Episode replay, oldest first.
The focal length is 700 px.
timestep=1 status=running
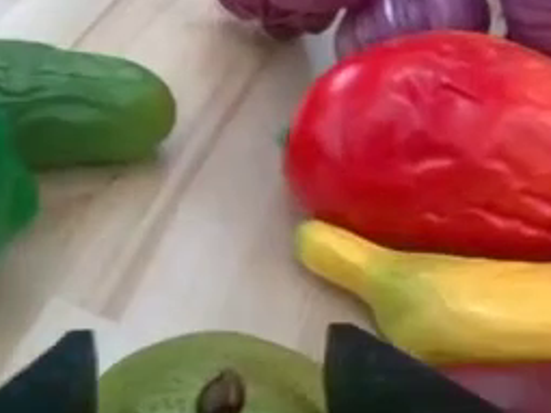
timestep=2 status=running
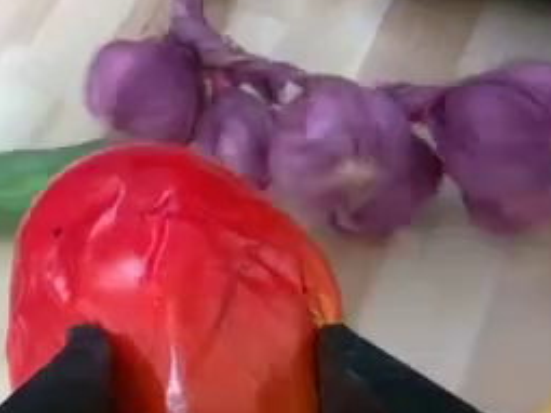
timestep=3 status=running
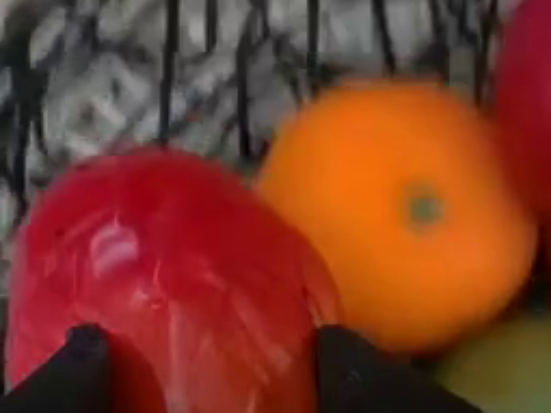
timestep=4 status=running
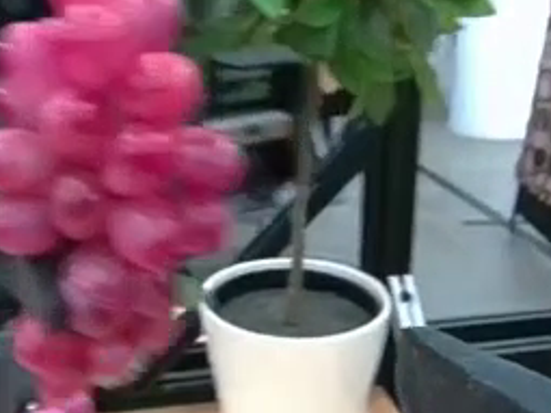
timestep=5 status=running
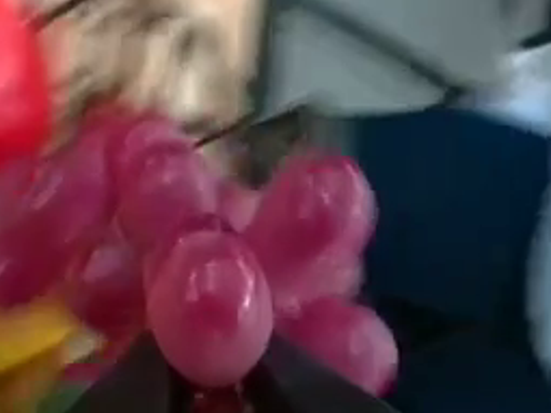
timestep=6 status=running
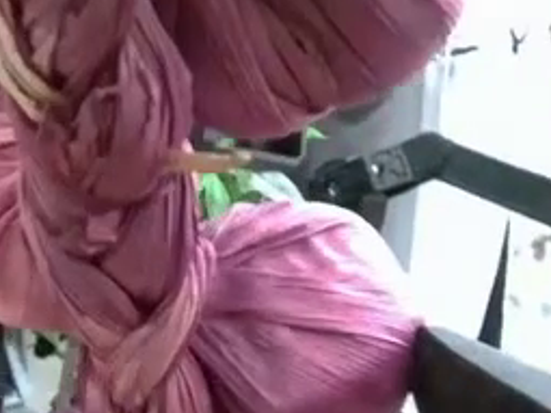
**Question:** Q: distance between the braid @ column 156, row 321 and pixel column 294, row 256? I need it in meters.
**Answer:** 0.026 meters

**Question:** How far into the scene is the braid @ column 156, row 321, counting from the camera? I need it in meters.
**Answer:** 0.089 meters

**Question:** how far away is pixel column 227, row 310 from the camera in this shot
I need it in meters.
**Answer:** 0.101 meters

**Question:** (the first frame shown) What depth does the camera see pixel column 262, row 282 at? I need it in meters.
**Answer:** 0.213 meters

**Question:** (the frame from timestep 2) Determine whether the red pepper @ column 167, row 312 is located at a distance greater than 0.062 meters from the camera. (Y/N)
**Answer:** Y

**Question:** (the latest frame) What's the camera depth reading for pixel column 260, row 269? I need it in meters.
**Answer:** 0.104 meters

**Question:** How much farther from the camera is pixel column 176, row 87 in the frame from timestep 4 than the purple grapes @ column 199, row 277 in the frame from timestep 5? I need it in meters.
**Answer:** 0.088 meters

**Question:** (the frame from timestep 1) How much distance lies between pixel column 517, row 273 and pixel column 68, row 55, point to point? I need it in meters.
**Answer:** 0.143 meters

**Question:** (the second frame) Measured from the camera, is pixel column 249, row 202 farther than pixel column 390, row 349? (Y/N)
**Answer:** N

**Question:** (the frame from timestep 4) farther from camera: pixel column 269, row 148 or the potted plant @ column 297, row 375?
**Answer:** The potted plant @ column 297, row 375

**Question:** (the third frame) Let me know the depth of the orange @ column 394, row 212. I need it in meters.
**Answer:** 0.184 meters

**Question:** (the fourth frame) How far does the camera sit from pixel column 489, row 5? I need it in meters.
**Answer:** 0.364 meters

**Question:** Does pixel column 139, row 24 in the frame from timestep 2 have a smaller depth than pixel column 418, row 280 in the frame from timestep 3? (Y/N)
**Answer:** N

